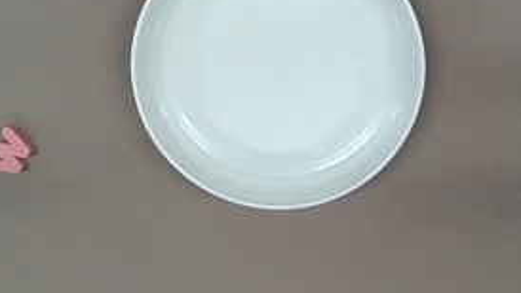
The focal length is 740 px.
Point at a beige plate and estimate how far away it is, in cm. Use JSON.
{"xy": [276, 63], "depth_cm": 51.6}
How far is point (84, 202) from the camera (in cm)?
55.0
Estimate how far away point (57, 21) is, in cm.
51.2
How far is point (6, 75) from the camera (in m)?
0.523
